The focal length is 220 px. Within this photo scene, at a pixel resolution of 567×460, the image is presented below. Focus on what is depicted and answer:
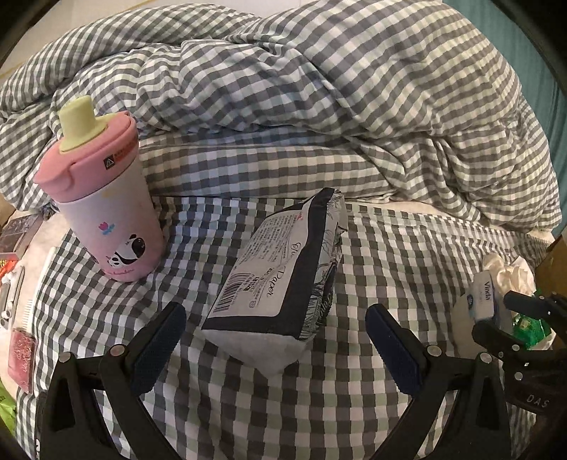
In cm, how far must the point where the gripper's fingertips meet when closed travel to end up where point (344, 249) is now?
9.4

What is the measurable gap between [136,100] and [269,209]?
0.19 m

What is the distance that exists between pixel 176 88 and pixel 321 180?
0.17 m

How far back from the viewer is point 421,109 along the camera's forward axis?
157 millimetres

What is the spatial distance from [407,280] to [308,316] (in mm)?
136

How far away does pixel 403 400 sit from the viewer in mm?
104

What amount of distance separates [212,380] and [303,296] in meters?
0.08

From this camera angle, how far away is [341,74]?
0.442ft

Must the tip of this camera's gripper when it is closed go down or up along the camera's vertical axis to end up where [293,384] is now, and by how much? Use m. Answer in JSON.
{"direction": "down", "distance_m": 0.057}

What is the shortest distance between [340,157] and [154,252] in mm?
206

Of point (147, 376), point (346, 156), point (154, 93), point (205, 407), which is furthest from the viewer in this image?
point (346, 156)

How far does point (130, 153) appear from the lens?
11.2 cm

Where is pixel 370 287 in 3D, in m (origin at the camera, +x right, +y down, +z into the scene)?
(0.080, 0.038, 0.168)

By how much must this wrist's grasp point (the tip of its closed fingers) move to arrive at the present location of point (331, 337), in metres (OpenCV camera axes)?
(0.041, 0.033, 0.012)

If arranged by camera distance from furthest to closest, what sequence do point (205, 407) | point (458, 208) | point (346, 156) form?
point (458, 208) > point (346, 156) > point (205, 407)

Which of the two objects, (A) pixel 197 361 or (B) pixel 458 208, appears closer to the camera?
(A) pixel 197 361

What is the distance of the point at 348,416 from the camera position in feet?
0.33

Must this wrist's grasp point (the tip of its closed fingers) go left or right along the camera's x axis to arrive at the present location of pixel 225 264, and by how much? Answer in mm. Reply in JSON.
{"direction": "left", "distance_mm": 42}

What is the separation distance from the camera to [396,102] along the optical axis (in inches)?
5.99

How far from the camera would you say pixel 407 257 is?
0.19 m

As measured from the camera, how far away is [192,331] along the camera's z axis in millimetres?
138

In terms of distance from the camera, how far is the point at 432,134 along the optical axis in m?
0.19

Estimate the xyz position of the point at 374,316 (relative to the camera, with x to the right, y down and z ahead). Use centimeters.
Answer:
(4.9, 3.6, 9.5)

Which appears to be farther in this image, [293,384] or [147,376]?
[293,384]

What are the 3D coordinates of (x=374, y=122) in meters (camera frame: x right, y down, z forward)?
(0.093, -0.112, 0.168)

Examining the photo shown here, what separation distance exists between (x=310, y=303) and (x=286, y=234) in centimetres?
5.5

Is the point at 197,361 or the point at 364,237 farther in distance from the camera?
the point at 364,237
